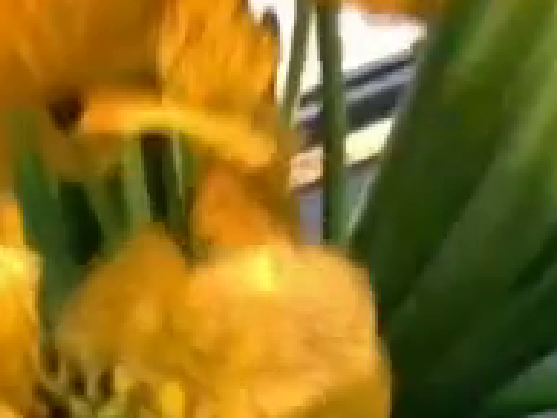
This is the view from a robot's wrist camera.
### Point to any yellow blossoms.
(134, 373)

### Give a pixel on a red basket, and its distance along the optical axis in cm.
I can't spot any red basket.

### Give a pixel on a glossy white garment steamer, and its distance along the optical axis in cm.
I can't tell, because I don't see any glossy white garment steamer.

